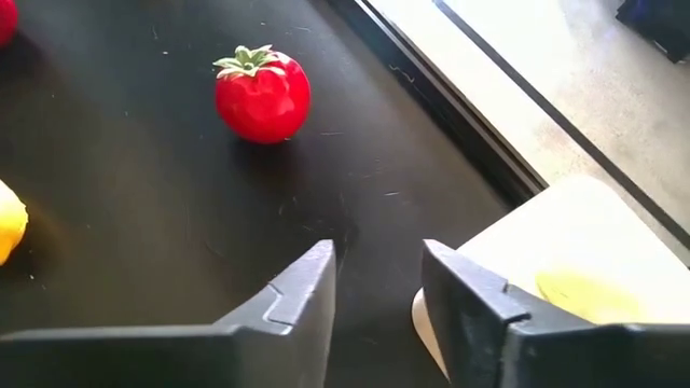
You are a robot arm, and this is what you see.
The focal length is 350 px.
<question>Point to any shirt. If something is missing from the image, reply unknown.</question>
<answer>unknown</answer>
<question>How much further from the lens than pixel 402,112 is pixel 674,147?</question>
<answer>The distance from the camera to pixel 674,147 exceeds that to pixel 402,112 by 137.2 cm.</answer>
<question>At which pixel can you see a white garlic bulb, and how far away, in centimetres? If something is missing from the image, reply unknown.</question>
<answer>unknown</answer>
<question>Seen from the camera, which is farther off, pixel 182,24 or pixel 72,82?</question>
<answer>Of the pair pixel 182,24 and pixel 72,82, the one farther out is pixel 182,24.</answer>
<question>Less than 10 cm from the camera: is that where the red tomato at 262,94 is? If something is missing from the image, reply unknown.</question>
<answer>No.</answer>
